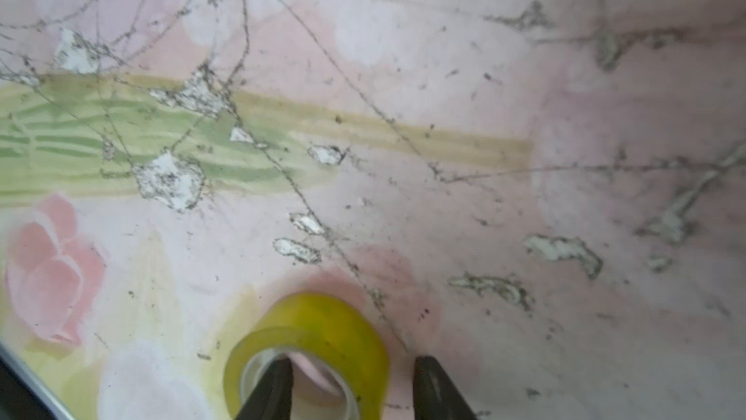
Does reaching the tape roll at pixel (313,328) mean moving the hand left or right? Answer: Left
